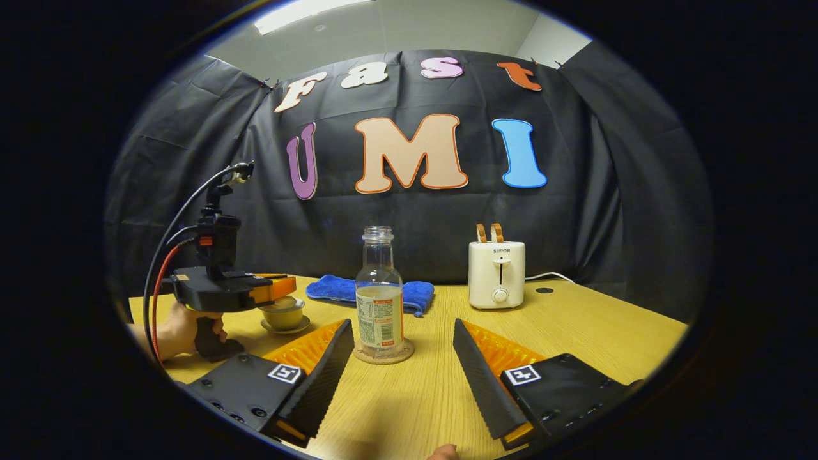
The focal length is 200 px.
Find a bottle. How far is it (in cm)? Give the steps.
Location: (379, 283)
Opposite edges: (356, 293), (402, 291)
Apparent span = √((402 - 356)² + (293 - 291)²) = 46 px
Real span ≈ 6.2 cm
Distance = focal length · real span / apparent span = 200 · 6.2 / 46 = 27.0 cm
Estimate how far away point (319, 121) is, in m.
0.739
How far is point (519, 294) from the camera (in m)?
0.420
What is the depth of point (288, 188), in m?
0.787
